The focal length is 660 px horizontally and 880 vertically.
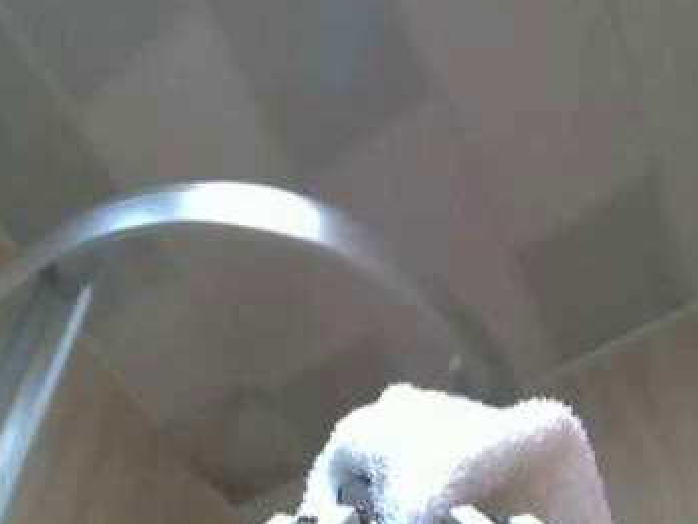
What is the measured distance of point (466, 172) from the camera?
1.195 m

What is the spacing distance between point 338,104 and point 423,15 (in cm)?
18.5

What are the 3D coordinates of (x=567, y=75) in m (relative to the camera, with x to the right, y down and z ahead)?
(0.369, -0.235, 1.104)

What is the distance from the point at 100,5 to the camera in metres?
1.094

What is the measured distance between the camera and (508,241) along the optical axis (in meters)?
1.254

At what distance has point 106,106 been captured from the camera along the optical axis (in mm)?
1178

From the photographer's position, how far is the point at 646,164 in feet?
3.831

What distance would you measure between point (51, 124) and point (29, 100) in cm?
4.7

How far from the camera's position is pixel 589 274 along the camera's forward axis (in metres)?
1.279

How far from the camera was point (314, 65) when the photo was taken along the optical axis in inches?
44.10

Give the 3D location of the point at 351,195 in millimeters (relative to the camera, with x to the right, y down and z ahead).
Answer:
(5, -92, 1216)

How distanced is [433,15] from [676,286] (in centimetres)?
64.2

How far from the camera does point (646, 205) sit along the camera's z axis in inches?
47.37

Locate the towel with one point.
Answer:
(458, 462)

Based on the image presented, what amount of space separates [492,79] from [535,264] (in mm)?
307
